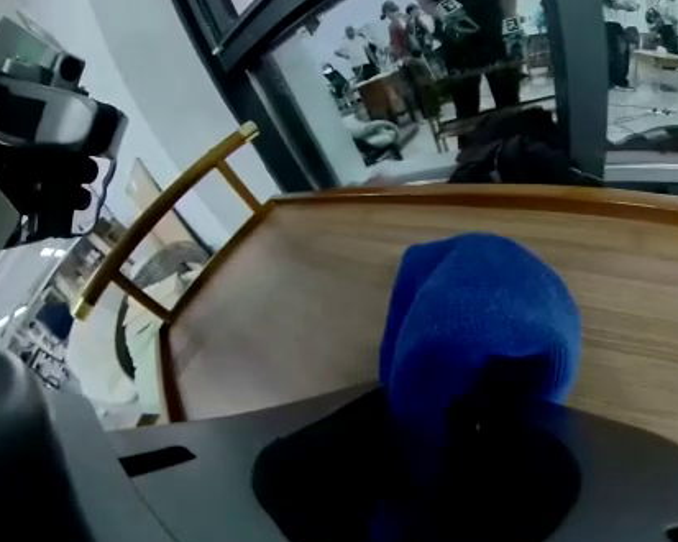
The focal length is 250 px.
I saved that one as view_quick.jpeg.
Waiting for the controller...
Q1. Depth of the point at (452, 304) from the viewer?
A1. 7.7 cm

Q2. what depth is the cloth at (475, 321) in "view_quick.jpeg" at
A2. 7.1 cm

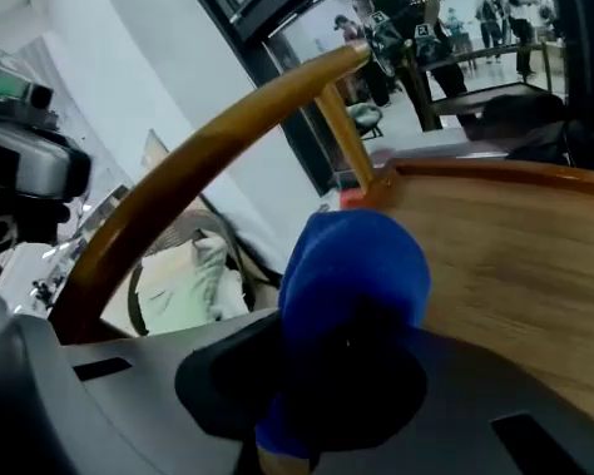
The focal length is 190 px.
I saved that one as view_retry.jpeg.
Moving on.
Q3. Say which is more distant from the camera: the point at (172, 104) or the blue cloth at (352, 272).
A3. the point at (172, 104)

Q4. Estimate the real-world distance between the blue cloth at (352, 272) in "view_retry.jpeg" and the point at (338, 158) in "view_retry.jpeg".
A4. 78.5 cm

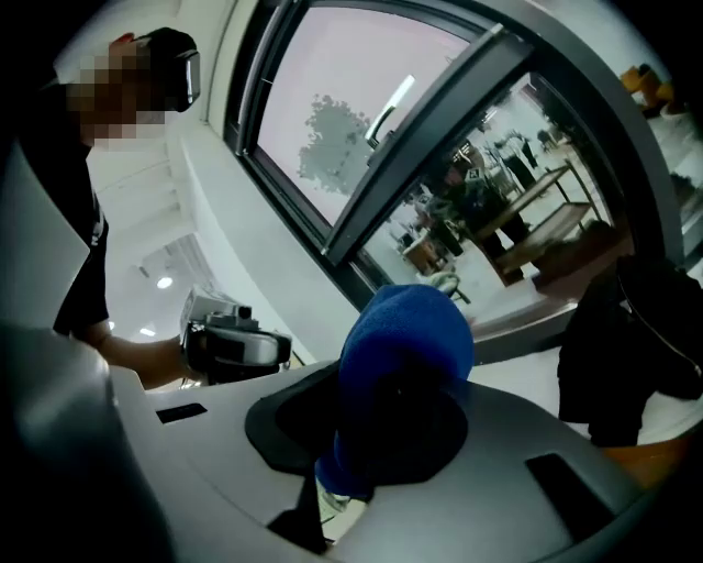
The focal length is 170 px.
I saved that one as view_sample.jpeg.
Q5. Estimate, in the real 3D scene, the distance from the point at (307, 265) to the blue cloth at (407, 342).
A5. 61.4 cm

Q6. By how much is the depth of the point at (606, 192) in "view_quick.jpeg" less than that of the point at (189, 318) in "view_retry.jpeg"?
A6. 35.3 cm

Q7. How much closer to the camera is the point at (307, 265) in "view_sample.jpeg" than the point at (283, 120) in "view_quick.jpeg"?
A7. 22.5 cm

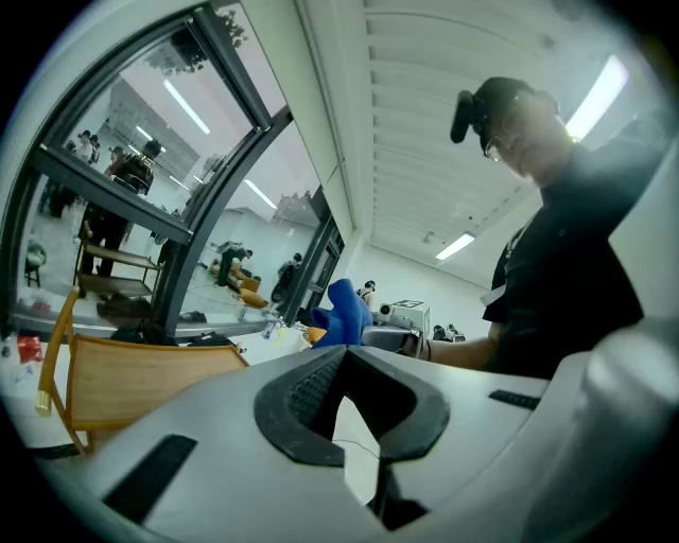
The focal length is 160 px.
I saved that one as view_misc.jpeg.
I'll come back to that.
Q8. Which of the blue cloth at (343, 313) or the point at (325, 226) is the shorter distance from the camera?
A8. the blue cloth at (343, 313)

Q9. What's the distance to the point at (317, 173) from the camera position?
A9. 142.8 cm

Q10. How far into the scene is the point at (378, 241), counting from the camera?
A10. 404.0 cm

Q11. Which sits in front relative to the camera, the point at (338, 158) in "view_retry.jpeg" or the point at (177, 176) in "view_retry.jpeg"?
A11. the point at (177, 176) in "view_retry.jpeg"

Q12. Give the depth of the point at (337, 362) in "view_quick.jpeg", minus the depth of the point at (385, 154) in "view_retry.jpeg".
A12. -54.5 cm

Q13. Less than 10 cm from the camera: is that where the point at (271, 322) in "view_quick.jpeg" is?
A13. no

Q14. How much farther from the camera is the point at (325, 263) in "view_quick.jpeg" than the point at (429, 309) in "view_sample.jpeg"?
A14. 14.8 cm

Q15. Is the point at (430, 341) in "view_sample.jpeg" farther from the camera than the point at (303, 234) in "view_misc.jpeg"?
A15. no

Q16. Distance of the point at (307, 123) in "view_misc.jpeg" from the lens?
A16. 98.9 cm

